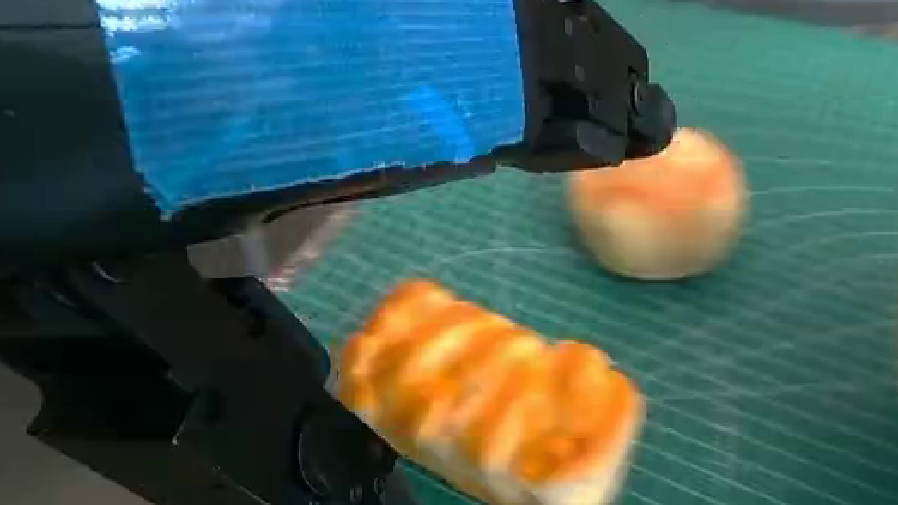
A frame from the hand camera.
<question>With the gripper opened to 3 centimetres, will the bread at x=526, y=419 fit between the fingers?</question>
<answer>nope</answer>
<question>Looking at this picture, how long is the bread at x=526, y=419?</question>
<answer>Best guess, 10.7 centimetres.</answer>
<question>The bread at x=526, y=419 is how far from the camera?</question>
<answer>Around 21.5 centimetres.</answer>
